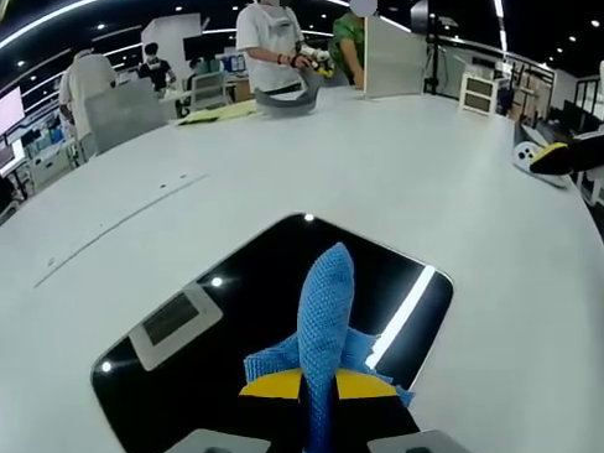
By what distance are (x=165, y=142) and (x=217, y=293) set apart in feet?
1.816

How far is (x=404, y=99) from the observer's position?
97.9 cm

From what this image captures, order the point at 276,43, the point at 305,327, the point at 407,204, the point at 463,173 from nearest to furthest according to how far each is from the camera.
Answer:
the point at 305,327, the point at 407,204, the point at 463,173, the point at 276,43

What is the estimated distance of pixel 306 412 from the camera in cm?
7.9

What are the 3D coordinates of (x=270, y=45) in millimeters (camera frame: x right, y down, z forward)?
(-174, -971, 1143)

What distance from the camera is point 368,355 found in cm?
12.5

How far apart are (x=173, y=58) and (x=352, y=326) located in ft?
15.546

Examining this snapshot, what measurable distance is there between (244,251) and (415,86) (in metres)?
1.436

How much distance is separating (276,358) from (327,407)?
0.111 ft

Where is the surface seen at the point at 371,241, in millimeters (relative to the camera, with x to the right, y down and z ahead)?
(57, 12, 208)

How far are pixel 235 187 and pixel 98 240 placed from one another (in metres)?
0.188

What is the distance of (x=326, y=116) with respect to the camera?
2.037 feet

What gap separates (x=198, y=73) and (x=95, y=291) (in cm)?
406.0

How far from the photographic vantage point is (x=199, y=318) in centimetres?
15.4

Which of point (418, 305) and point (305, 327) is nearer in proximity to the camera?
point (305, 327)

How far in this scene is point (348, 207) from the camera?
10.29 inches

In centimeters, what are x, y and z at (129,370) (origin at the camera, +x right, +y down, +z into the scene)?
(-11.1, 8.6, 11.9)

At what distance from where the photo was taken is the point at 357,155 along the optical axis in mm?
384

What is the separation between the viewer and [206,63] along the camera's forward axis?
3.104 metres

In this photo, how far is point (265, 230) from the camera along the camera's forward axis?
8.89 inches

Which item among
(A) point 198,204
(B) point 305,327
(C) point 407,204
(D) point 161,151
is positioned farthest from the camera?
(D) point 161,151

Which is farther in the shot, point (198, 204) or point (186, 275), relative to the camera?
point (198, 204)

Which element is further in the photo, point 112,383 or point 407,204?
point 407,204
